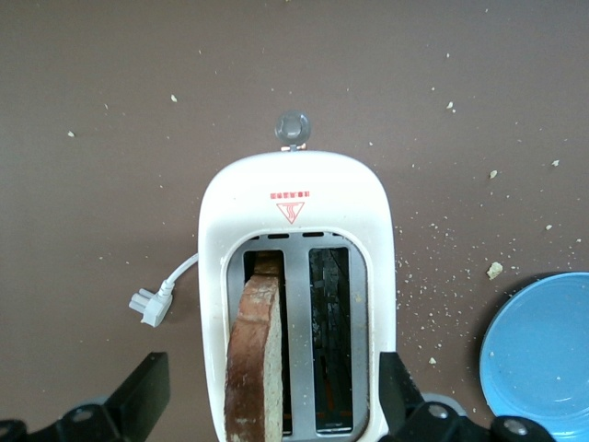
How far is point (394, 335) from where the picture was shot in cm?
23.6

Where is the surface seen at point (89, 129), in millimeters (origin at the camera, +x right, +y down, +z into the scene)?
(-217, -100, 370)

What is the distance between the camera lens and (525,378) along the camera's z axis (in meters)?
0.40

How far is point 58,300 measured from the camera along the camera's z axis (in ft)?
1.28

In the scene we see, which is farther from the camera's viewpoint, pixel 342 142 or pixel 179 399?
pixel 179 399

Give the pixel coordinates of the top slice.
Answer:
(255, 359)

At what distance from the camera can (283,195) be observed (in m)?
0.22

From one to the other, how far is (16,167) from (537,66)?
558mm

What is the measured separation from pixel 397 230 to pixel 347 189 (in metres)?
0.19

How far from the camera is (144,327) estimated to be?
0.39m

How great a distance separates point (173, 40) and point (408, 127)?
0.26m

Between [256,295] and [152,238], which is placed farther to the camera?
[152,238]

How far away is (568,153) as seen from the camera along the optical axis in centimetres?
37.9

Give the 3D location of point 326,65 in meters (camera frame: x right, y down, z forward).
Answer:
(0.029, -0.164, 0.367)

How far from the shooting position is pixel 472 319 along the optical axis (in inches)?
15.63

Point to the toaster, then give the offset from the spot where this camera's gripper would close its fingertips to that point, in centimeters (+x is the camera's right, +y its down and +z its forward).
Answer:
(294, 197), offset (0.9, -7.9, 5.4)

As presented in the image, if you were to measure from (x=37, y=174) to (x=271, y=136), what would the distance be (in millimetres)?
252

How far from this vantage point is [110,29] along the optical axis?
35.9cm
